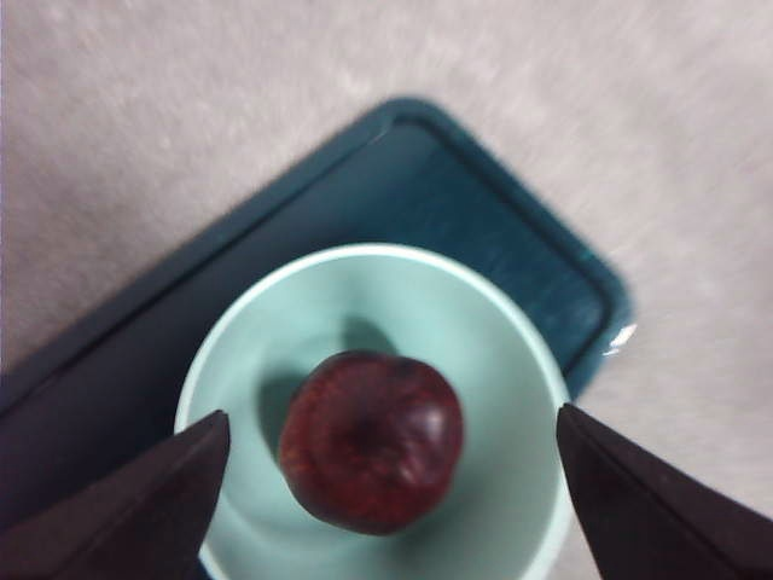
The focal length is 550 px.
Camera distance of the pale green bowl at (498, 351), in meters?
Roughly 0.21 m from the viewpoint.
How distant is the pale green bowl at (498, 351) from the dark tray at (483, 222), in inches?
I get 3 in.
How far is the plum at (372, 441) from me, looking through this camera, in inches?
Maybe 7 in.
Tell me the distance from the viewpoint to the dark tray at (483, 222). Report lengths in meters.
Maybe 0.27 m.
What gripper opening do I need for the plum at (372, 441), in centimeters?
roughly 6 cm
